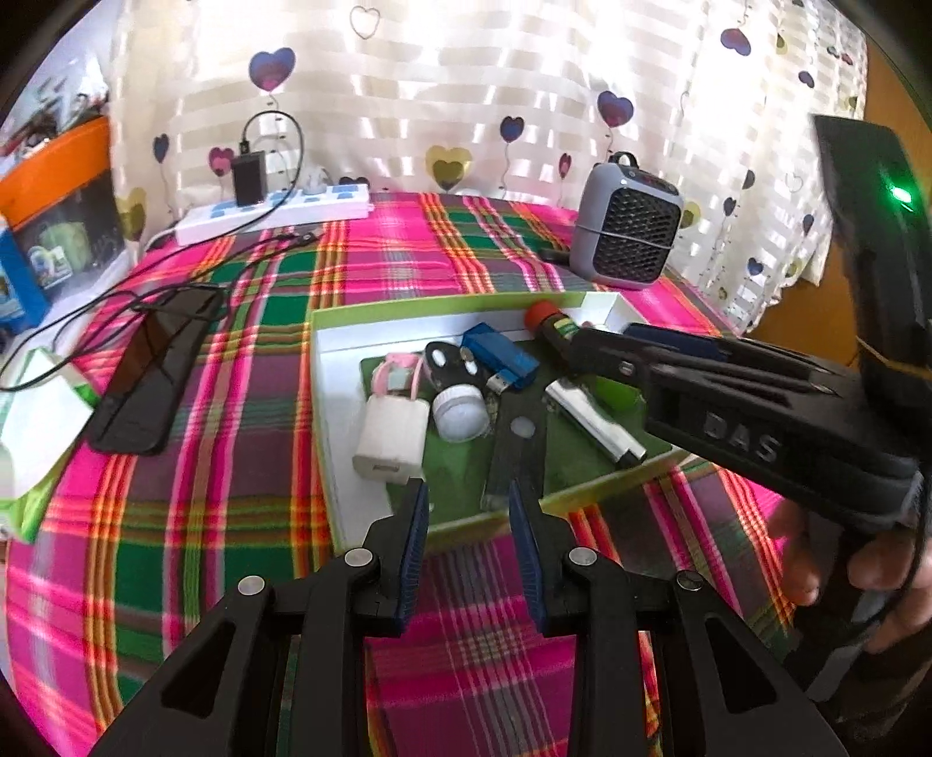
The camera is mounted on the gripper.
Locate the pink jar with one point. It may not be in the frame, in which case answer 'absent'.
absent
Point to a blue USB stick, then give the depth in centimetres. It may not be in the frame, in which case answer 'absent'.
(x=501, y=358), 22 centimetres
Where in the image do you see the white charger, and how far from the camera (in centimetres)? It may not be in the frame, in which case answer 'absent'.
(x=389, y=439), 16 centimetres
